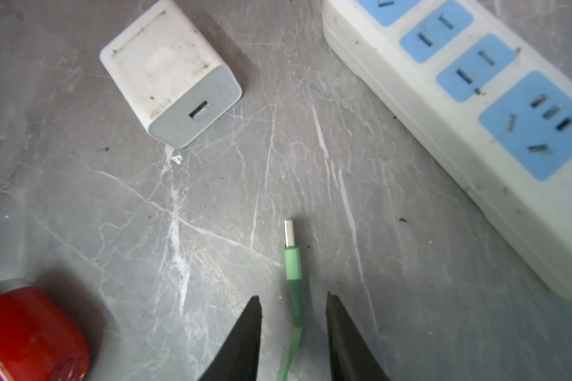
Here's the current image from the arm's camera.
Does reaching the power strip at [507, 123] mean moving the hand left or right?
Answer:
right
What's the spacing between the jaw tips and the small white cube charger block at [174, 80] in metres?
Answer:
~0.119 m
What depth would a depth sensor at the camera report for the power strip at [507, 123] in metres?
Answer:
~0.089 m
Identify whether the end effector should move up or down in the wrist image to point at the power strip at [507, 123].
Answer:
up
